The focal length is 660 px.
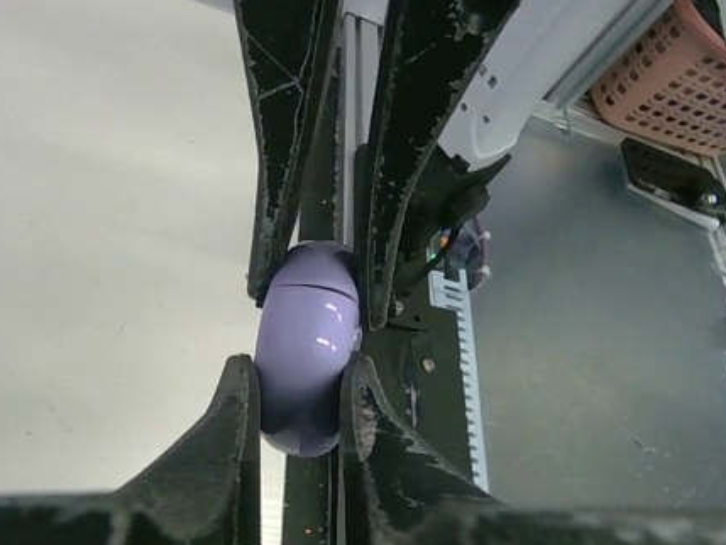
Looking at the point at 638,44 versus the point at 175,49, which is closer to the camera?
the point at 175,49

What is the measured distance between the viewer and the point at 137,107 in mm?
569

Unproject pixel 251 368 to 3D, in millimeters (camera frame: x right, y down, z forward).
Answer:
(-22, 19, 128)

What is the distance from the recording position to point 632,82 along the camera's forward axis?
33.40 inches

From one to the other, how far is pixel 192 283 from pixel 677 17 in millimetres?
640

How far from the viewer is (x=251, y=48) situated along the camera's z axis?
0.10 meters

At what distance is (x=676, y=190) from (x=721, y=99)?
124 mm

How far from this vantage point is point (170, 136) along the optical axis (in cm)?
56.9

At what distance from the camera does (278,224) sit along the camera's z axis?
0.428 feet

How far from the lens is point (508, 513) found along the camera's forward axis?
0.03 meters

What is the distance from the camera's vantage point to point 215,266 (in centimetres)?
52.3

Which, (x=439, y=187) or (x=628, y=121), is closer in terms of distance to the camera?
(x=439, y=187)

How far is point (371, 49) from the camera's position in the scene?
2.505 feet

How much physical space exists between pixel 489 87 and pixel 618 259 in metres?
0.39

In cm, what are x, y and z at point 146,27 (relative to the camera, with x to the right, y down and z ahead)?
(-20.9, -23.6, 62.3)

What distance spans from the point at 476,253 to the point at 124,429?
0.37 m

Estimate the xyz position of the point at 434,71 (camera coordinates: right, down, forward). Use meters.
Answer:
(0.011, -0.032, 0.106)

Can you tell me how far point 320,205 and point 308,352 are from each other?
1.616 feet

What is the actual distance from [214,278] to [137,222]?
0.244ft

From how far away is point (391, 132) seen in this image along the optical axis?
0.376ft

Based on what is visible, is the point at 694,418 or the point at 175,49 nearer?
the point at 175,49

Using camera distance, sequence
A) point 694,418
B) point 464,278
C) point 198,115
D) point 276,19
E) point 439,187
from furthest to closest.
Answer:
1. point 694,418
2. point 464,278
3. point 198,115
4. point 439,187
5. point 276,19

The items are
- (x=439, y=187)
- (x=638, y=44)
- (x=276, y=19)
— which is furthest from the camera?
(x=638, y=44)
